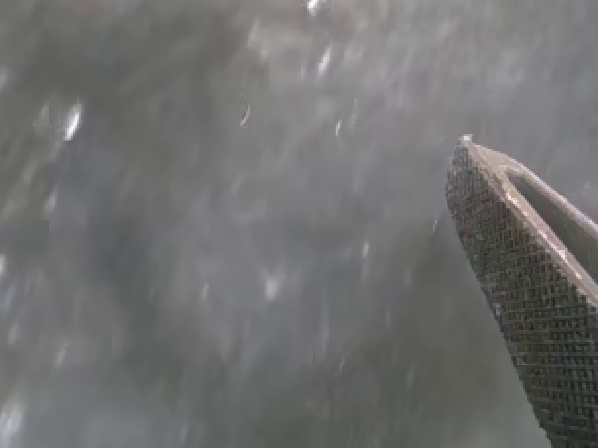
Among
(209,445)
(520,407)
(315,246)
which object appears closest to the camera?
(209,445)

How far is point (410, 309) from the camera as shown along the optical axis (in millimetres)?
243

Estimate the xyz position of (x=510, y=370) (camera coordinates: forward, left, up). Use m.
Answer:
(0.257, -0.075, -0.053)

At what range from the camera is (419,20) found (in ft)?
0.840

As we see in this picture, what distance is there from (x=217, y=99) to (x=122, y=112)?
34 mm

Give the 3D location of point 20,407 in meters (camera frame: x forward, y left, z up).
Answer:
(0.187, 0.086, -0.058)

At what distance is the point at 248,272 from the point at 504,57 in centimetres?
13.7

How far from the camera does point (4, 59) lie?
191mm

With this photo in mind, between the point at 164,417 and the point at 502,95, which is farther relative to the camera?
the point at 502,95

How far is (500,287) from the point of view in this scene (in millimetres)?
113

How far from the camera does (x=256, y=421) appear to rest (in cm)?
21.7

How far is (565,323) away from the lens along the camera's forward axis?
97 millimetres

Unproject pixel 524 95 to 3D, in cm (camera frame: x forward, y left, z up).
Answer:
(27.2, -8.6, 5.1)

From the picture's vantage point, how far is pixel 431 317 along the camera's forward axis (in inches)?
9.71

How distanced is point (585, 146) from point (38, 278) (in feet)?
0.717

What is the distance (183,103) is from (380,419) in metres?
0.129

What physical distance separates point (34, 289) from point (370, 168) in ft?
0.417

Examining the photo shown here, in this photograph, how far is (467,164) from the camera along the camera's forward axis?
122 mm

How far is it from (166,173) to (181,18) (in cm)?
5.6

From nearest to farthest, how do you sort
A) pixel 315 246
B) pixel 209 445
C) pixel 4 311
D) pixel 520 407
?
pixel 4 311
pixel 209 445
pixel 315 246
pixel 520 407

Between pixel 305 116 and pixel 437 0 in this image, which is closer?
pixel 305 116

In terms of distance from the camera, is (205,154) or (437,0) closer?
(205,154)

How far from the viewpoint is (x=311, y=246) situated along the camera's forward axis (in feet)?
0.756
